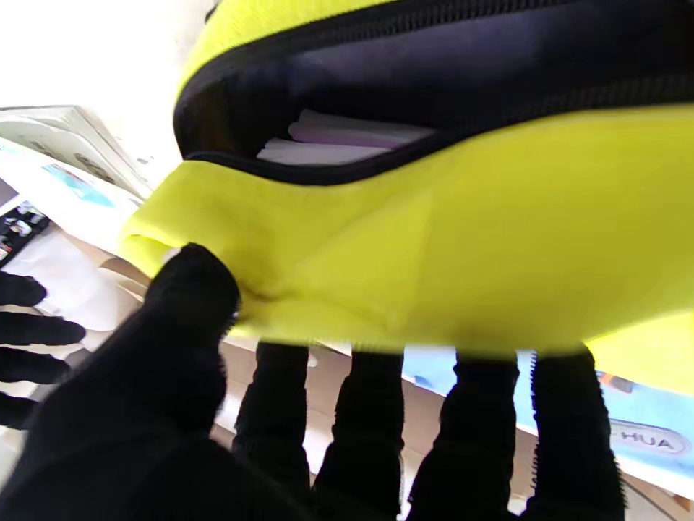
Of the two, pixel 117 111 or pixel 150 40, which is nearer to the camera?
pixel 150 40

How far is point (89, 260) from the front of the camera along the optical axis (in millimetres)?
944

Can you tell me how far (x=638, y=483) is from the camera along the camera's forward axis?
1.565ft

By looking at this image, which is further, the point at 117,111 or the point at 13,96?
the point at 13,96

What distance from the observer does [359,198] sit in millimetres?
102

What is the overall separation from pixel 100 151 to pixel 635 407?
1.631 ft

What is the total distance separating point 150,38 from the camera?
0.821 feet

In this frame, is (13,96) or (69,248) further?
(69,248)

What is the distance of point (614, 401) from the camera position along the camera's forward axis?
0.700 feet

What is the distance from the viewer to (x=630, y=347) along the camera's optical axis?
147 millimetres

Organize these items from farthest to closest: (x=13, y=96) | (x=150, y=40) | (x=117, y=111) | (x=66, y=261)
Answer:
(x=66, y=261) → (x=13, y=96) → (x=117, y=111) → (x=150, y=40)

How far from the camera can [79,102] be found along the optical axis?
37.3 centimetres

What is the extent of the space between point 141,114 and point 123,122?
0.039 meters

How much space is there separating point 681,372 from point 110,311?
0.947 metres

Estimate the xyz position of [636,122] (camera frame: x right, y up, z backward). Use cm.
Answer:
(5.7, 2.7, -7.5)

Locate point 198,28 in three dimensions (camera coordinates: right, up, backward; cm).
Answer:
(-8.0, 12.6, -22.0)

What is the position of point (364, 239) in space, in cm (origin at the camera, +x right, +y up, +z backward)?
(0.4, 0.5, -9.8)

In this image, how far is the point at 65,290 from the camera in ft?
2.938

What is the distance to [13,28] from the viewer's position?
32.2 centimetres

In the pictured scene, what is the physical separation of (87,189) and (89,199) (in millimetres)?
59

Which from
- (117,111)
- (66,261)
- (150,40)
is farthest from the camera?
(66,261)

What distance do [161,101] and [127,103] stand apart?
0.050 metres

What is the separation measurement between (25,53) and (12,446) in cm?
72.9
